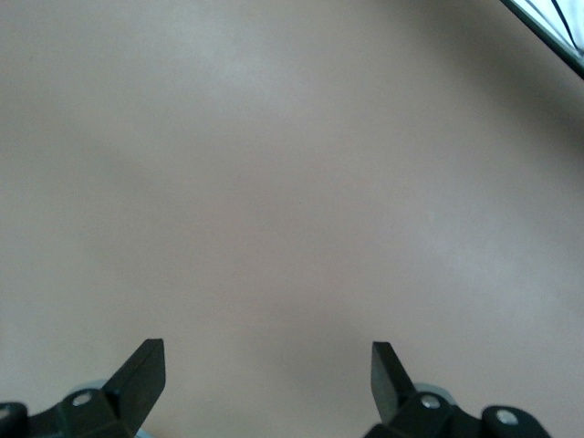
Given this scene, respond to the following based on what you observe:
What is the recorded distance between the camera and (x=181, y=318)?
0.596m

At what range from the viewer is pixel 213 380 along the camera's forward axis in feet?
2.003

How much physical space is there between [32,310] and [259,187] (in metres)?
0.440

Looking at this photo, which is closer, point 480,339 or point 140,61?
point 140,61

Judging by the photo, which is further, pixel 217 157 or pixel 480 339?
pixel 480 339

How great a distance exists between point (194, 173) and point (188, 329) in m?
0.264

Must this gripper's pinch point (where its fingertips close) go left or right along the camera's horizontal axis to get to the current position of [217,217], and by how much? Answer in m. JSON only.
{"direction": "left", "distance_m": 0.113}

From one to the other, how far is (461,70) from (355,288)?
0.384 m

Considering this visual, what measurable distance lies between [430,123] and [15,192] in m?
0.674

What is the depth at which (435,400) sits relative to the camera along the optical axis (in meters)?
0.103

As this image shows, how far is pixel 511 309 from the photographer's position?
59.7 cm

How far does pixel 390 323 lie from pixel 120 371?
0.540 metres

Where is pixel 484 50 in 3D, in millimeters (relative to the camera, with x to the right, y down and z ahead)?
(295, -263, 541)

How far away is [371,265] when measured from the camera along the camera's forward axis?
58.6 centimetres

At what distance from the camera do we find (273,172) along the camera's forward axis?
22.23 inches

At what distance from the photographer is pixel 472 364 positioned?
60.9cm

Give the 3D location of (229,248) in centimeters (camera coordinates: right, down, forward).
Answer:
(-10.6, 4.6, 58.1)

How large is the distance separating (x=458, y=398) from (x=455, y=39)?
0.598 m

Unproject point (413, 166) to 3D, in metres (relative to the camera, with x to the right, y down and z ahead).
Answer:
(0.192, -0.086, 0.565)

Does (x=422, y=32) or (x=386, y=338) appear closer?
(x=422, y=32)

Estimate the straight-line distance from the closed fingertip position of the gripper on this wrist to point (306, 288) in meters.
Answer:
0.431

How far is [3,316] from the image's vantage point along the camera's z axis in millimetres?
592

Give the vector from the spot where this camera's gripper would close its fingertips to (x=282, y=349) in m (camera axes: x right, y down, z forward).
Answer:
(-0.009, 0.161, 0.440)

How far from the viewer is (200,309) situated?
594 mm

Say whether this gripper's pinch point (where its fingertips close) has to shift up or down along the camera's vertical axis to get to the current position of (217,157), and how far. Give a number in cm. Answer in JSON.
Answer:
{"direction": "up", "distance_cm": 16.0}
